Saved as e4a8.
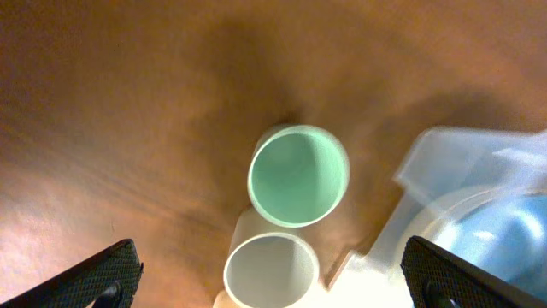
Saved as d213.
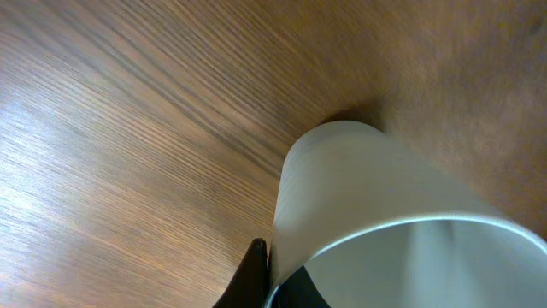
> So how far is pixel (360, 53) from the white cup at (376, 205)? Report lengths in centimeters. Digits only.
8.5
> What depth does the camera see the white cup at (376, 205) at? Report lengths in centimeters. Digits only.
6.5
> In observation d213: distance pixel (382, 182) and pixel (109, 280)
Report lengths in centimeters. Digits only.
21.1
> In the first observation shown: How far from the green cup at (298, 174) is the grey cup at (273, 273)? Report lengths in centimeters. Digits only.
10.2
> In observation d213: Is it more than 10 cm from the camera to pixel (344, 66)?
Yes.
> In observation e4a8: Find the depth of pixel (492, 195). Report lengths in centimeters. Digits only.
27.6
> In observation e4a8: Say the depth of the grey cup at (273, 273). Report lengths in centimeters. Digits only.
27.1
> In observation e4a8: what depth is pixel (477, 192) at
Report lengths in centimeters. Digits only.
28.7
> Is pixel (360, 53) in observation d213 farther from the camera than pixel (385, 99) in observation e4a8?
No.
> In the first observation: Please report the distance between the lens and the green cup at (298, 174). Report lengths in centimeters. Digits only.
29.8
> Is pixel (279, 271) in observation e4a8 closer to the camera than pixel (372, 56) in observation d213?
No.
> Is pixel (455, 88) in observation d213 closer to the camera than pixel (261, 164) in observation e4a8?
Yes.
